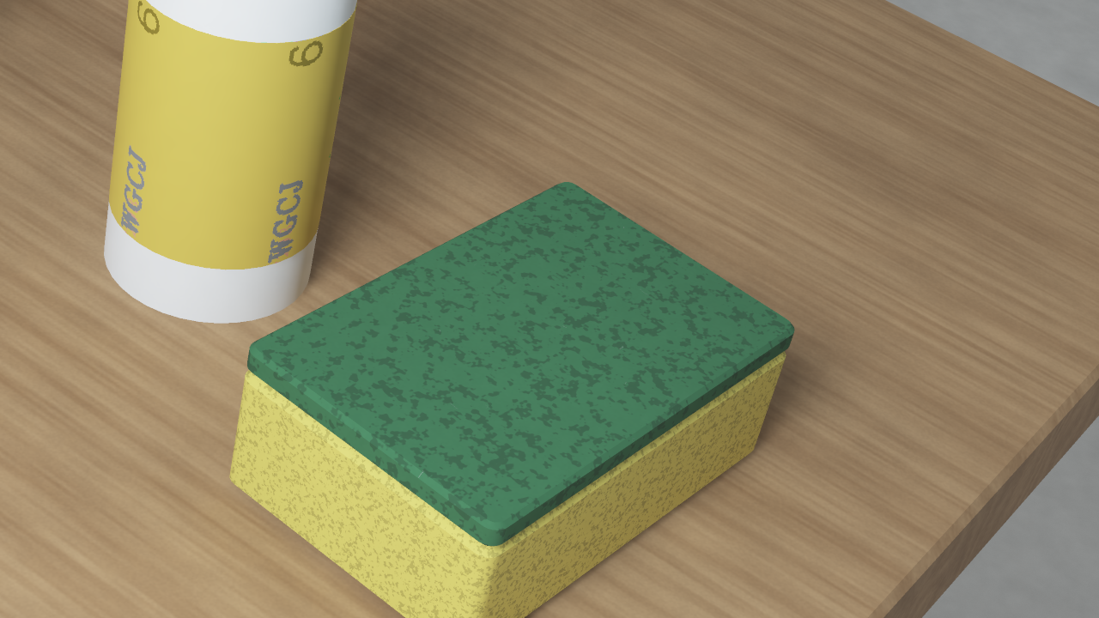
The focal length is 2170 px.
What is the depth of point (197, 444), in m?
0.447
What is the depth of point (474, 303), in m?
0.444
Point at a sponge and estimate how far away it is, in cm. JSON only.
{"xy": [506, 407], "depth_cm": 41.9}
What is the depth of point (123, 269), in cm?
48.0
